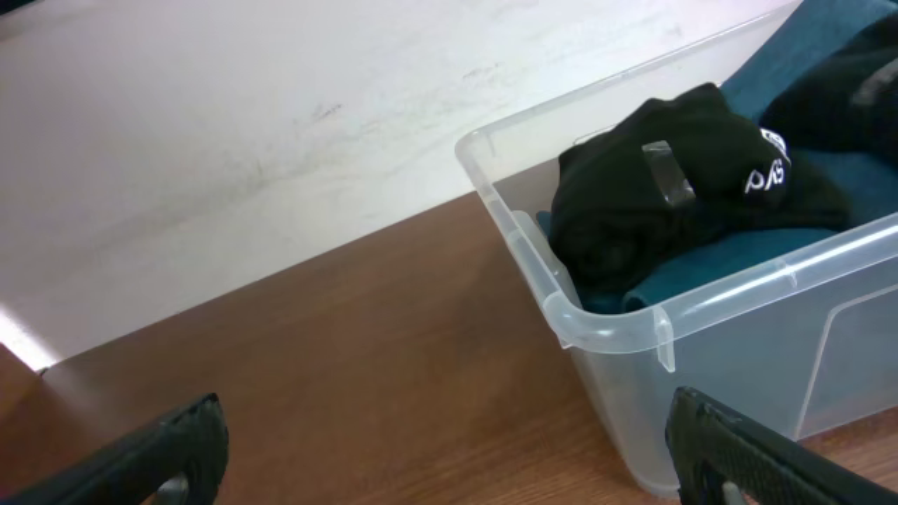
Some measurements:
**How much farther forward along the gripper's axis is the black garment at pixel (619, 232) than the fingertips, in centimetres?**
~13.9 centimetres

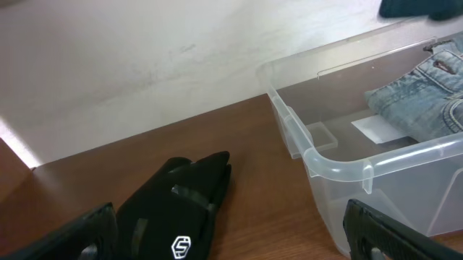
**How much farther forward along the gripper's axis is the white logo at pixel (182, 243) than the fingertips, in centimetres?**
~9.9 centimetres

